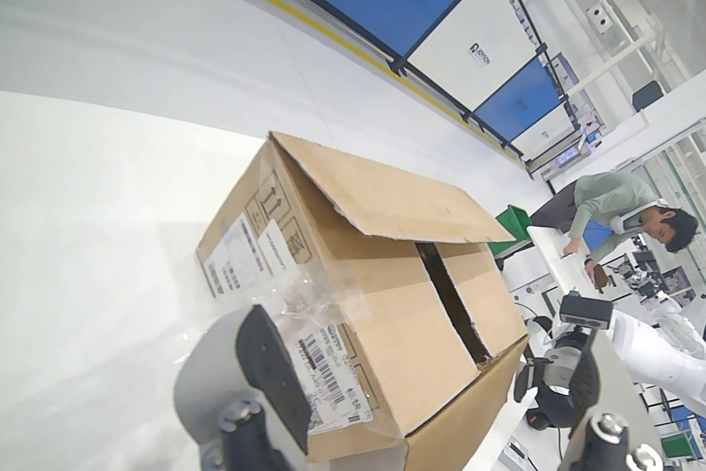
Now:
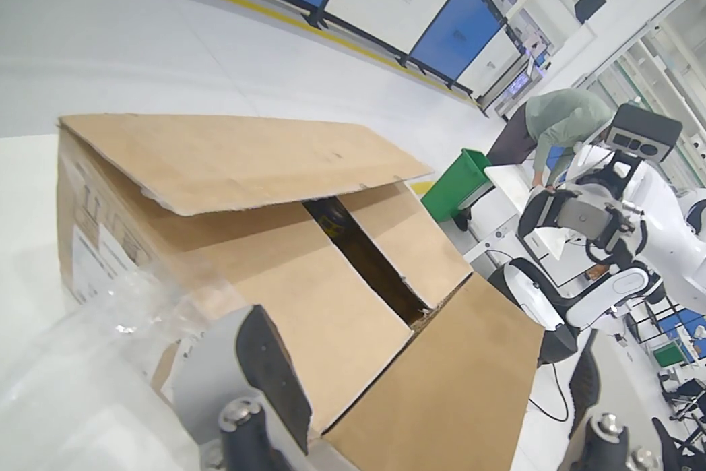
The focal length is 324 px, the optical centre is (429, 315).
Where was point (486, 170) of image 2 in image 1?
[529, 228]
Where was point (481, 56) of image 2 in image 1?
[538, 125]
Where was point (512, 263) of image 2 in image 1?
[535, 319]
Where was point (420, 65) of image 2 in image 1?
[480, 123]
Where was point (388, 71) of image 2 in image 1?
[450, 123]
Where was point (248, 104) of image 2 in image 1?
[325, 129]
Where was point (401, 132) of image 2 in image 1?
[453, 179]
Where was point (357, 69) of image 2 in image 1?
[424, 116]
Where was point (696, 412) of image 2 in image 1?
out of view
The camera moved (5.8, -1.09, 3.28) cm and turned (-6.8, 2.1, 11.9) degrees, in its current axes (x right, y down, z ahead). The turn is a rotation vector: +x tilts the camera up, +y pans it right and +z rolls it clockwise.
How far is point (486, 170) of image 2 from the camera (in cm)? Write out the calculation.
Same point in image 1: (529, 228)
Lens distortion: small
With the camera's turn undone = (529, 228) rotated by (6.8, -2.1, -11.9) degrees = (496, 168)
Parallax in x = 496 − 486 = 10 px
Pixels from centre = 496 − 429 = 67 px
Depth = (focal length × move right − pixels from centre × move ahead) / parallax = (324 × 5.8 − 67 × 3.28) / 10 = (1879.2 − 219.76) / 10 = 1659.44 / 10 = 165.9 cm
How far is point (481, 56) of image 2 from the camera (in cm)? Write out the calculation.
Same point in image 1: (538, 125)
Lens distortion: too large to triangulate
Depth by eye ≈ 408.5 cm
